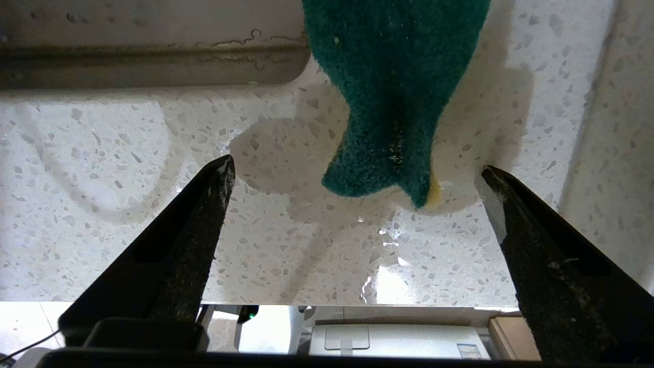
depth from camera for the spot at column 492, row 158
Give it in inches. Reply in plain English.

It's about 5.1 in away.

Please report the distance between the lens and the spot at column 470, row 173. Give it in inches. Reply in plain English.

I'd estimate 5.2 in.

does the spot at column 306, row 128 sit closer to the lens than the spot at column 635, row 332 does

No.

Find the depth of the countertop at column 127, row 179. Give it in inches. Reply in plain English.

The countertop at column 127, row 179 sits about 5.6 in away.

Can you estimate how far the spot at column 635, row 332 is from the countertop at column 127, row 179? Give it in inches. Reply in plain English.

The distance is about 6.6 in.

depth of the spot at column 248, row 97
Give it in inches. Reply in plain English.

I'd say 4.9 in.

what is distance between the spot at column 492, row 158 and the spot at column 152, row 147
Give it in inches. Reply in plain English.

About 5.4 in, straight-line.

